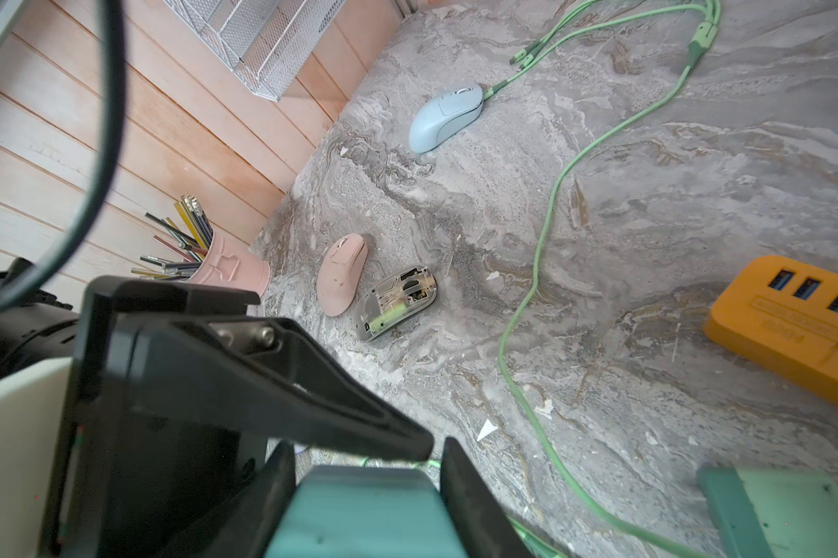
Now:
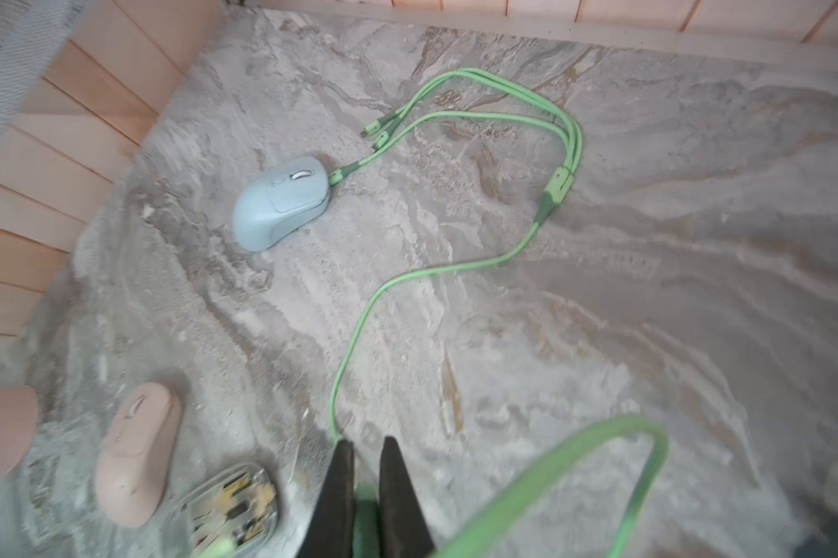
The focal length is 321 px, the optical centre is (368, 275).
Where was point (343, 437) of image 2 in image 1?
[487, 245]
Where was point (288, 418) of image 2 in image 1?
[445, 242]
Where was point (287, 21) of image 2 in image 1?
[450, 11]
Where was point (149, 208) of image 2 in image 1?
[345, 149]
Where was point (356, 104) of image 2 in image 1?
[506, 46]
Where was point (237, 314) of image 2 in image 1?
[407, 193]
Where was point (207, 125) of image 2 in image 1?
[387, 91]
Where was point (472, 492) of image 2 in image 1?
[592, 258]
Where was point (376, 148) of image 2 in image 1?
[522, 67]
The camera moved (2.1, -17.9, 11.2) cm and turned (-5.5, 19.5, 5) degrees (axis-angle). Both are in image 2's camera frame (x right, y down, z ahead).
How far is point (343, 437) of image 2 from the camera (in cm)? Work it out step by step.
Match in image 1: (487, 245)
Lens distortion: small, but non-square pixels can throw off triangulation
Estimated depth ≈ 23.7 cm
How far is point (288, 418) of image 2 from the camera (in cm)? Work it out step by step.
Match in image 1: (445, 242)
Lens distortion: small, but non-square pixels can throw off triangulation
Estimated depth ≈ 25.7 cm
